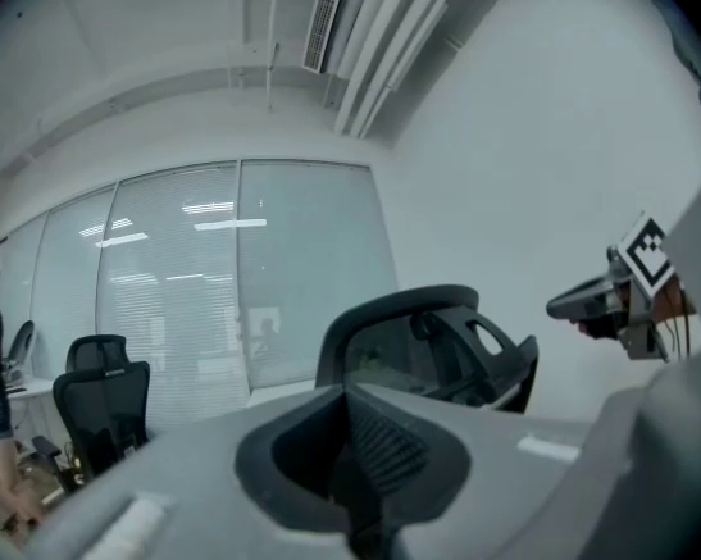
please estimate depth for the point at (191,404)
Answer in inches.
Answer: 32.4 in
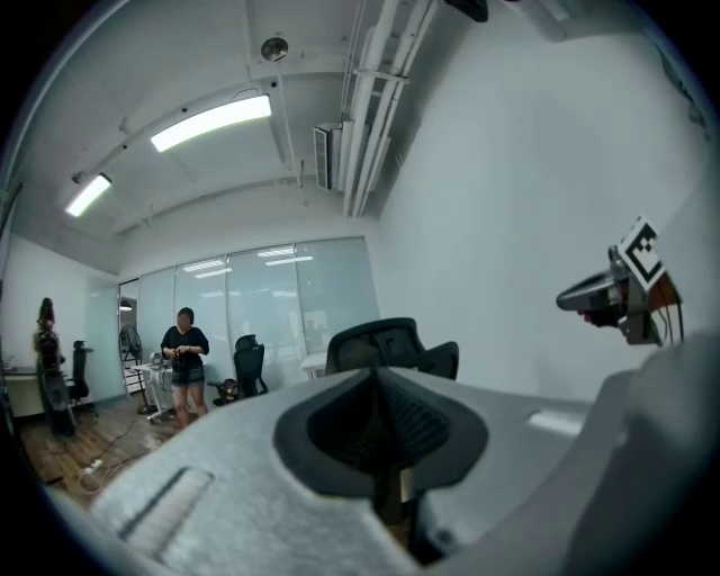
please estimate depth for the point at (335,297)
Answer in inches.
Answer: 95.0 in
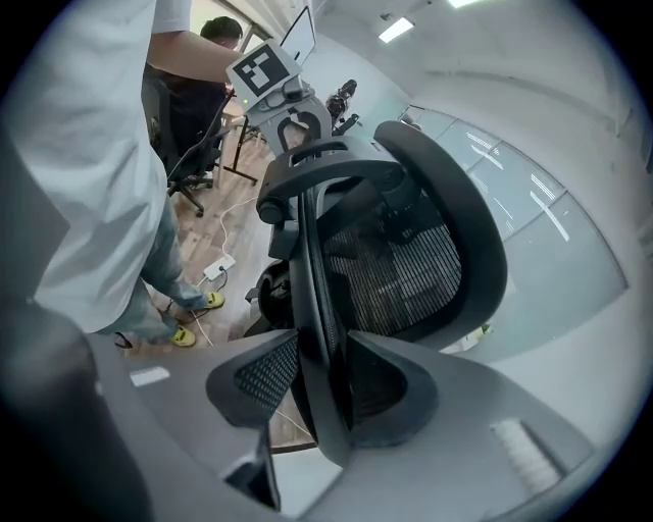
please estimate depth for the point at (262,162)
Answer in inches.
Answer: 76.8 in
